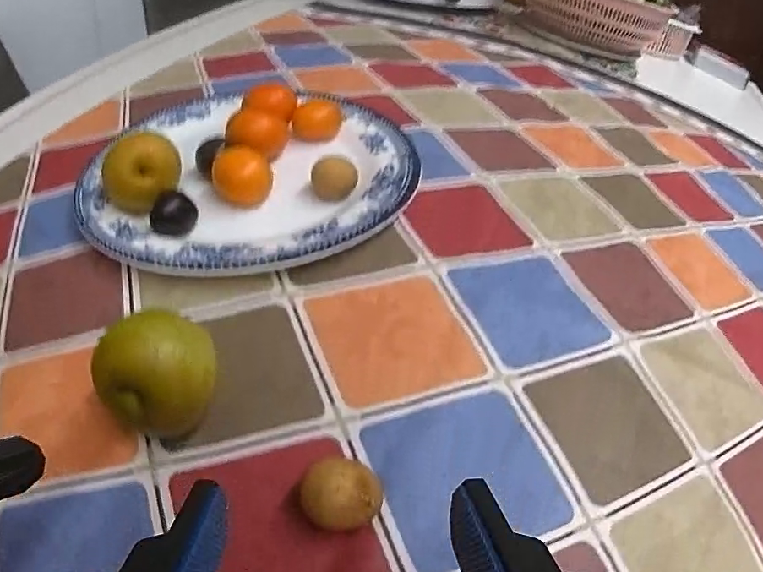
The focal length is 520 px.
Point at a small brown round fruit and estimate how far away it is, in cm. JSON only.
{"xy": [338, 492], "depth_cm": 16.3}
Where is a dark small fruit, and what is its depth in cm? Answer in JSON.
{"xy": [173, 213], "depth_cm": 25.8}
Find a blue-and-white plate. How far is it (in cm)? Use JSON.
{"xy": [296, 228], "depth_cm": 27.5}
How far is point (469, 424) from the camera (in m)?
0.207
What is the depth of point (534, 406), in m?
0.212
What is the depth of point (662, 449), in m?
0.199
